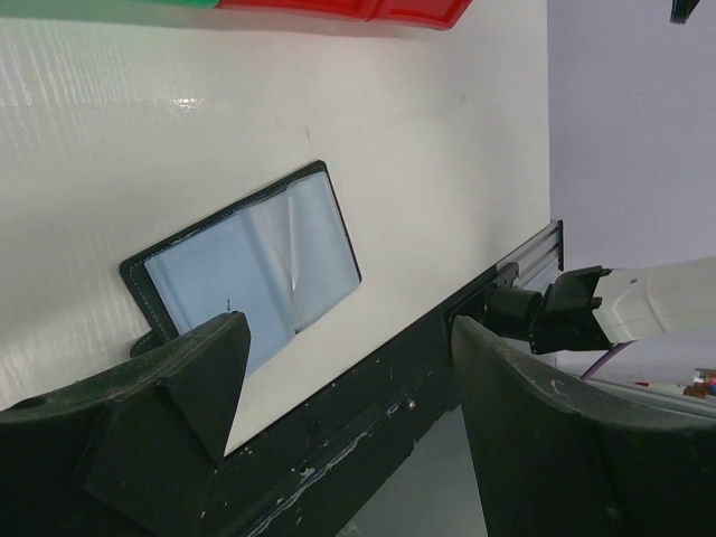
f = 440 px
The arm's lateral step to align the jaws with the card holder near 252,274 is 66 mm left.
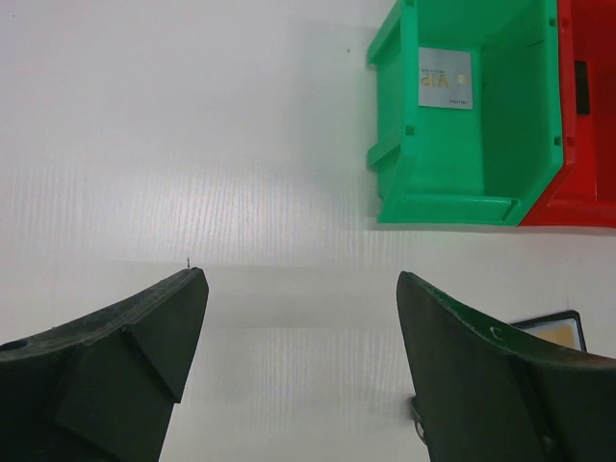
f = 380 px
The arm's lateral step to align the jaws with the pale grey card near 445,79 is 120 mm right.
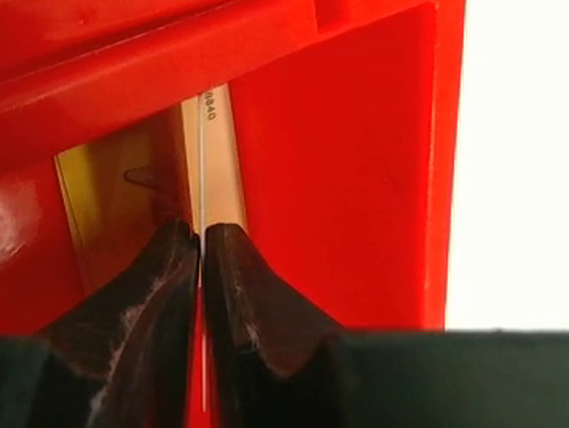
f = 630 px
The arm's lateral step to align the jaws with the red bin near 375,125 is 38 mm right.
